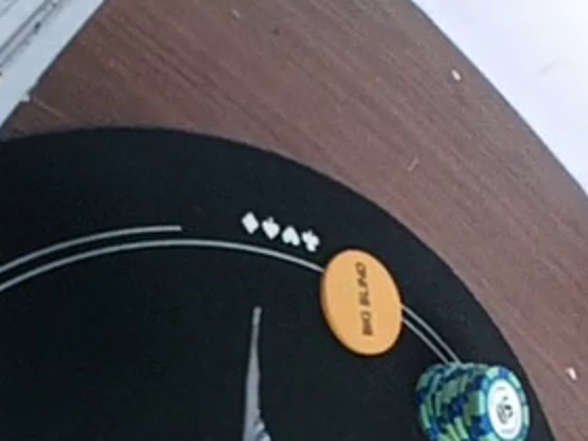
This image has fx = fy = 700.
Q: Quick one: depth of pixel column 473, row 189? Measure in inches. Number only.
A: 16.9
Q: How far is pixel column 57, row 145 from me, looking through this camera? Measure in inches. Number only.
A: 10.0
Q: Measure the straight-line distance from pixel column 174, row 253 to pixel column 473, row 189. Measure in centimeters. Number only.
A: 22.7
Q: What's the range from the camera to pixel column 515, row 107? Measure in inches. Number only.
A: 20.9
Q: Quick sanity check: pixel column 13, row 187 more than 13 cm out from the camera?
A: yes
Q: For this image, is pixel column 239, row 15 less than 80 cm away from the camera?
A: yes
